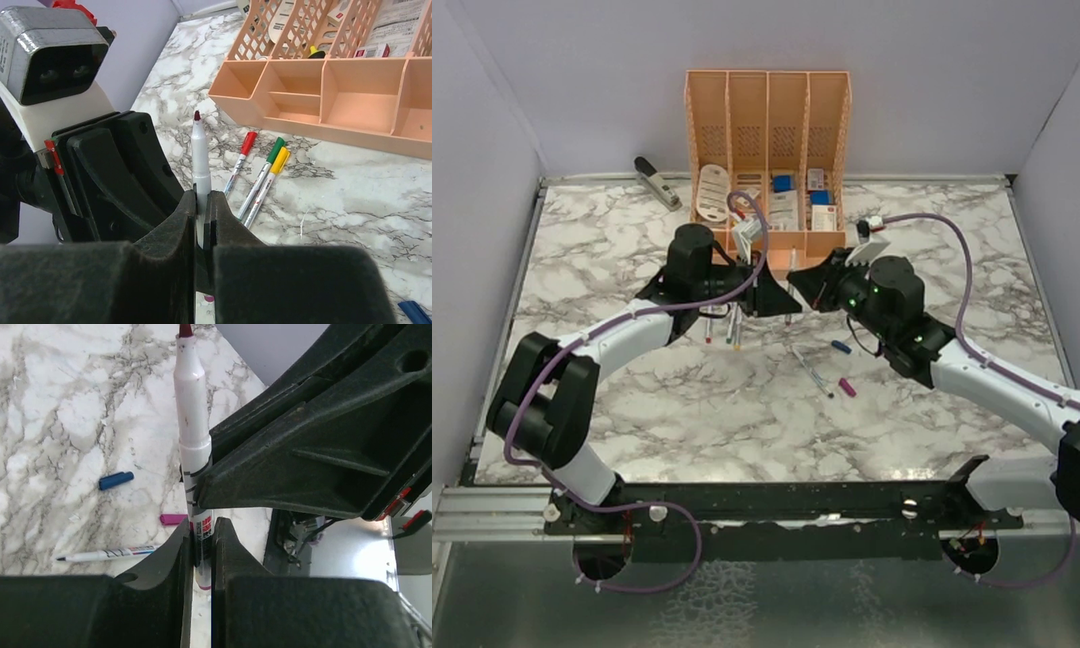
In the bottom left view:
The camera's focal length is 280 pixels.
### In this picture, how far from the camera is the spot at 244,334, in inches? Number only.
24.1

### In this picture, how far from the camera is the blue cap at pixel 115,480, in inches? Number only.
12.3

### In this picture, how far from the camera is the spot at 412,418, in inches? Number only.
4.1

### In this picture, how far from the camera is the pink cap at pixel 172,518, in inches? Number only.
13.8

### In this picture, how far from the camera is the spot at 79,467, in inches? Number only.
11.8

